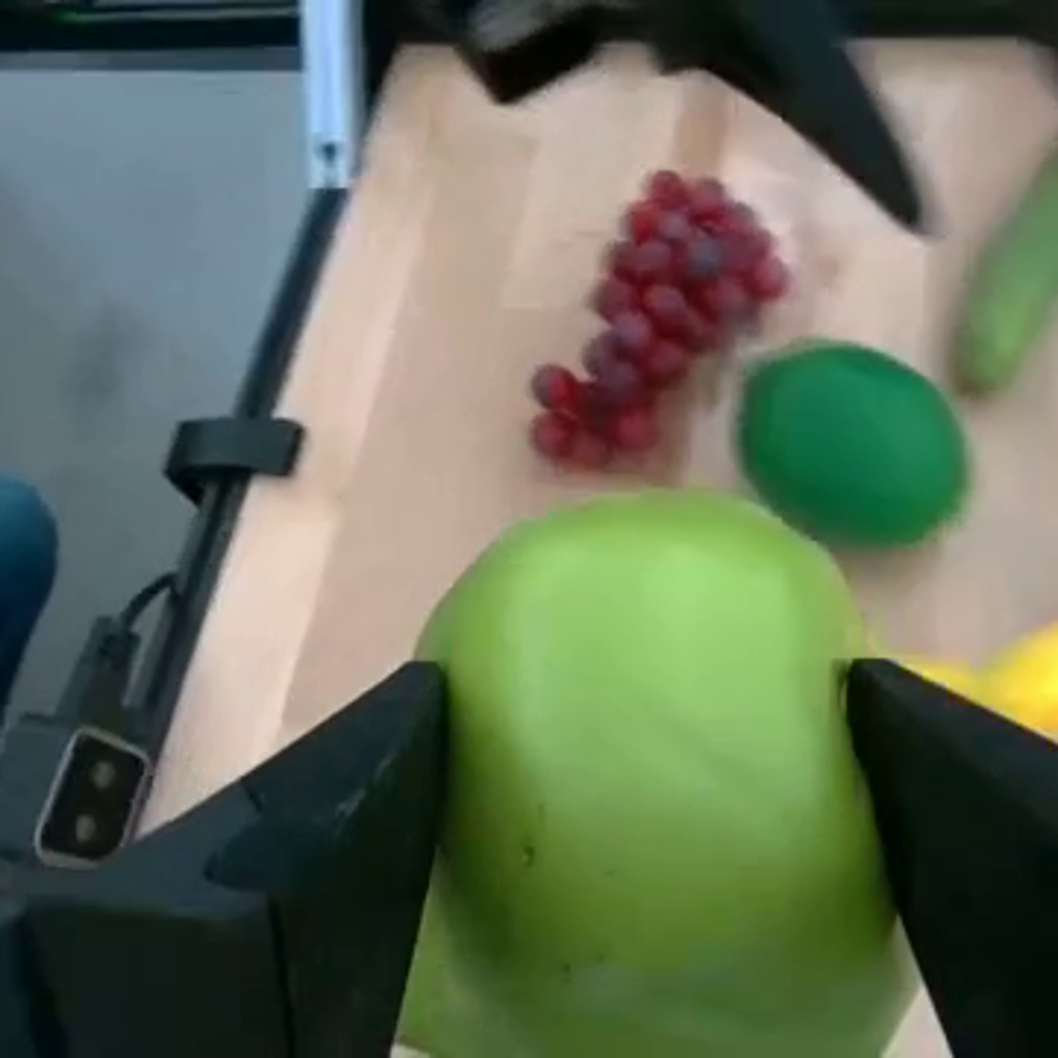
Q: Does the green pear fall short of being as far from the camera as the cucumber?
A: yes
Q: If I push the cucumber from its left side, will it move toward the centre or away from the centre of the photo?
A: away from the centre
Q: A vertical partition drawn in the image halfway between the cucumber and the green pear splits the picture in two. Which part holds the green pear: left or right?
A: left
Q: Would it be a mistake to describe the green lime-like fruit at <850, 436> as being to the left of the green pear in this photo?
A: yes
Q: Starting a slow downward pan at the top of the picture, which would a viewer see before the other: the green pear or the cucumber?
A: the cucumber
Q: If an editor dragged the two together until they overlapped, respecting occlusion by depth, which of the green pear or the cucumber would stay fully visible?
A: the green pear
